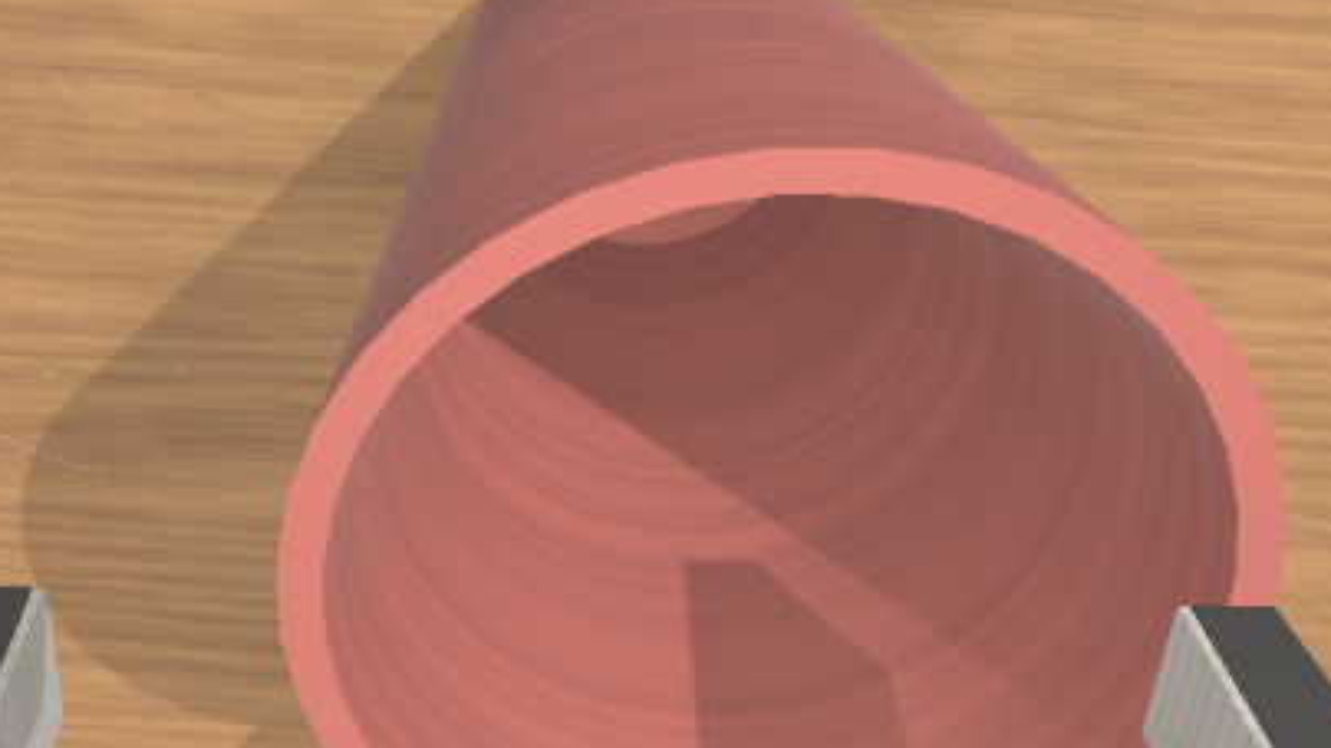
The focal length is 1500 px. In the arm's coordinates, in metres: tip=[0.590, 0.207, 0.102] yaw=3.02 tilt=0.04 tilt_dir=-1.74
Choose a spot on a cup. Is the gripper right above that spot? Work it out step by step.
Cup: pixel (752, 413)
Where the gripper would land: (554, 85)
Gap right in the image ~ 0.021 m
Gap up in the image ~ -0.024 m
Image right, in the arm's axes = (cos(yaw), sin(yaw)) = (cos(3.02), sin(3.02)) = (-0.993, 0.121)
Image up, in the arm's axes = (-sin(yaw), cos(yaw)) = (-0.121, -0.993)
Move = gap right * image right + gap up * image up = 0.021 * (-0.993, 0.121) + (-0.024) * (-0.121, -0.993) = (-0.018, 0.026) m
Target = tip + move = (0.590, 0.207) + (-0.018, 0.026) = (0.572, 0.233) m
Distance to move = sqrt((-0.018)**2 + 0.026**2) = 0.032 m
Lined up (within 0.02 m)? 0.032 >= 0.02, so no
